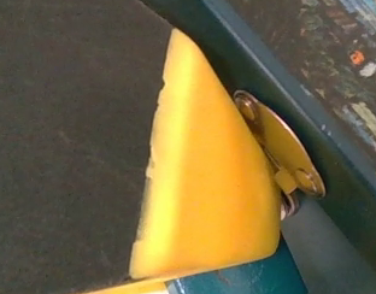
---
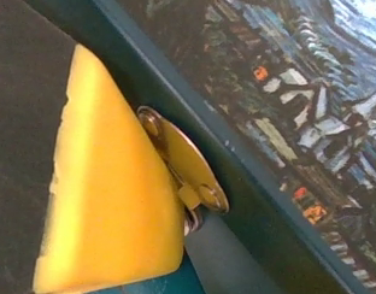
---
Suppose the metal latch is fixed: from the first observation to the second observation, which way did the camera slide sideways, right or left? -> right
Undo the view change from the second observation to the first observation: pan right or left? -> right
